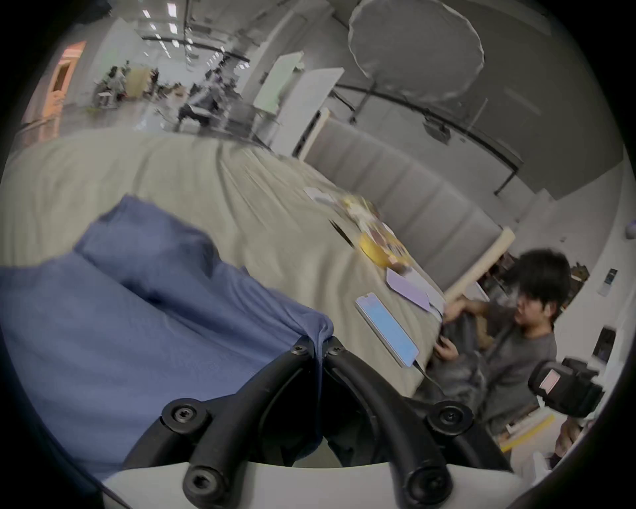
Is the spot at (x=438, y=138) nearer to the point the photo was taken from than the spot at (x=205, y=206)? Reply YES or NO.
NO
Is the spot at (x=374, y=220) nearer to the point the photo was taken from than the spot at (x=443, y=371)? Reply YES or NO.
NO
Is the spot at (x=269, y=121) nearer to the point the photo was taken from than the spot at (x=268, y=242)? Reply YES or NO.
NO
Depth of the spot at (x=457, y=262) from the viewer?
63.7 centimeters
